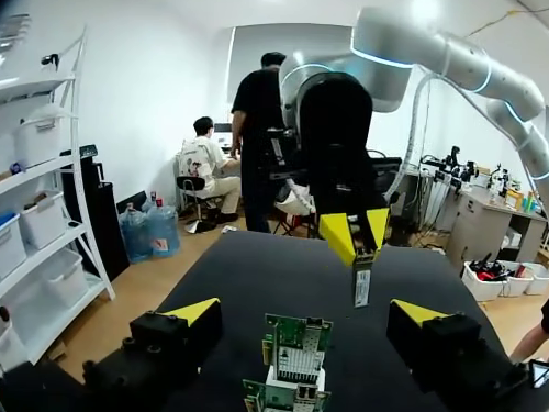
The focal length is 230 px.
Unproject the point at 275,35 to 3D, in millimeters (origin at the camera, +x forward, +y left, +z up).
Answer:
(2467, 73, 2264)

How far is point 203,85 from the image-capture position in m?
2.823

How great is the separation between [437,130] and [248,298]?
306.0cm

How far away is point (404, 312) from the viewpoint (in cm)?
8.1

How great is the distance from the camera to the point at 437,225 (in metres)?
2.269

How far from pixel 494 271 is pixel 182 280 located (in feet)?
6.987

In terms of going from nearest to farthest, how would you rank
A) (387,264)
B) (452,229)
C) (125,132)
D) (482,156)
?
(387,264)
(452,229)
(125,132)
(482,156)

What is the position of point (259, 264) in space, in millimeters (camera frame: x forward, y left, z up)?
(544, 37, -139)

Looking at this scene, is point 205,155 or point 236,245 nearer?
point 236,245

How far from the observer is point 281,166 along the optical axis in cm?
21.9

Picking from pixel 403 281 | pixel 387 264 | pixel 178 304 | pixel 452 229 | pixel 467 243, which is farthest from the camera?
pixel 452 229

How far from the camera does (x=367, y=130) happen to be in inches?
7.86

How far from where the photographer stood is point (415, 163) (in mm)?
2408

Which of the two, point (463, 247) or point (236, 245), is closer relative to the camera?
point (236, 245)

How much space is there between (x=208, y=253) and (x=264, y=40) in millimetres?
3048

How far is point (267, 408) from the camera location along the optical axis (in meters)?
0.142

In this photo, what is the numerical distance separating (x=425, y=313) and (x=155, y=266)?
1974 millimetres

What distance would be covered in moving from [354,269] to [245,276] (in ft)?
1.220

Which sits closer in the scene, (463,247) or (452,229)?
(463,247)

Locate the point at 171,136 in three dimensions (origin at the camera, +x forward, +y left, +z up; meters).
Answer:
(2.493, 1.243, 0.828)

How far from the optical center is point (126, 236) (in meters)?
1.626

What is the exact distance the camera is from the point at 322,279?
1.607 feet

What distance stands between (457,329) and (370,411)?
0.272 meters
